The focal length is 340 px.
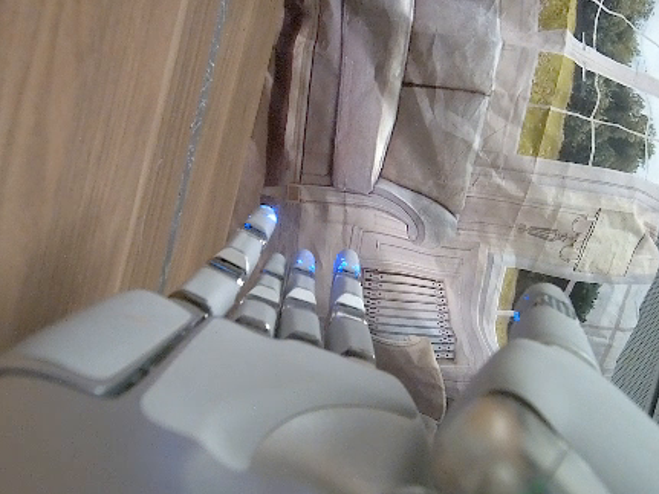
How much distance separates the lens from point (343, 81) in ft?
1.853

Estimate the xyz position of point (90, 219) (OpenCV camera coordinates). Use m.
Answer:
(-0.141, -0.015, 0.206)

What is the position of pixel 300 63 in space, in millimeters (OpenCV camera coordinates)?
(-46, -274, 569)

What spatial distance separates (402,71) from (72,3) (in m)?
0.520

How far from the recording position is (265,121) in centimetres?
58.1

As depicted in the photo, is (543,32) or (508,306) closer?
(543,32)

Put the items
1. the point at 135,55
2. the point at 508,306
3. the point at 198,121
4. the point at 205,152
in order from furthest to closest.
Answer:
the point at 508,306, the point at 205,152, the point at 198,121, the point at 135,55

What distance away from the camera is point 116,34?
19.0 centimetres

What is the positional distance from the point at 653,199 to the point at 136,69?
0.793 m

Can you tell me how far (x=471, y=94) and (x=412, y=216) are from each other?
0.206 metres

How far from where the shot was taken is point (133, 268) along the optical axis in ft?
0.908

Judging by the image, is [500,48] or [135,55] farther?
[500,48]

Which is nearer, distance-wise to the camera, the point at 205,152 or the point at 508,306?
the point at 205,152

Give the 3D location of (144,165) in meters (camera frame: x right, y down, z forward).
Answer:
(-0.134, -0.054, 0.254)

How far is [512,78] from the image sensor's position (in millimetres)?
557

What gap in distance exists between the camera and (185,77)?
0.937 ft

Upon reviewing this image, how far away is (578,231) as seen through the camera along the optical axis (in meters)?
0.591

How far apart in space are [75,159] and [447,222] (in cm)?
55.4

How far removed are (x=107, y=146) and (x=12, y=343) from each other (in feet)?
0.353

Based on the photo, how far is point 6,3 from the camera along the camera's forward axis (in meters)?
0.128

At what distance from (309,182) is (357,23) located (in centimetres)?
26.5

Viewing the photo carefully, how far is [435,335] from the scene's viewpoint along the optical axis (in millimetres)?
572

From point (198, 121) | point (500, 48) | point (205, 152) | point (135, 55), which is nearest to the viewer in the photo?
point (135, 55)
